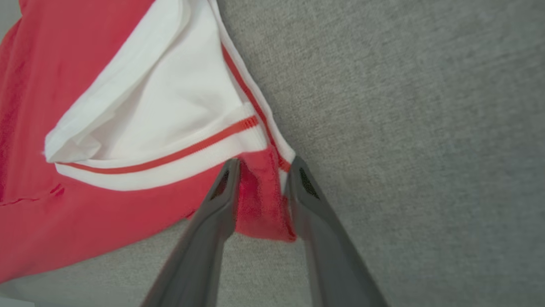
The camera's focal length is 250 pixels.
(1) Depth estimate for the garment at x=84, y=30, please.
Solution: 15 cm
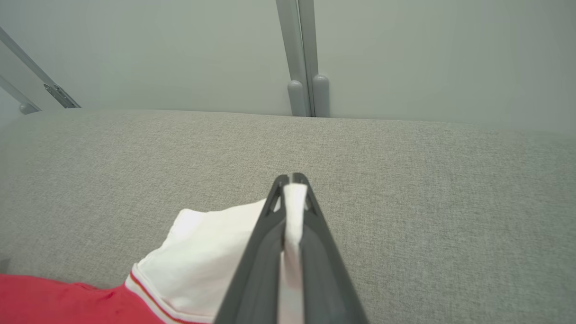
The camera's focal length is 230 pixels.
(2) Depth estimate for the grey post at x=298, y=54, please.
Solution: 51 cm
